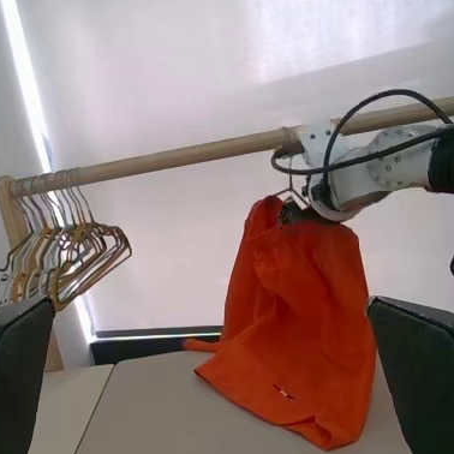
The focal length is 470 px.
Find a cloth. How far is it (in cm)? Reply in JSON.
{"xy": [293, 359], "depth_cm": 61.9}
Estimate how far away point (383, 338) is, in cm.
10.1
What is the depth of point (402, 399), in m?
0.09
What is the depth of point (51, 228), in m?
0.79
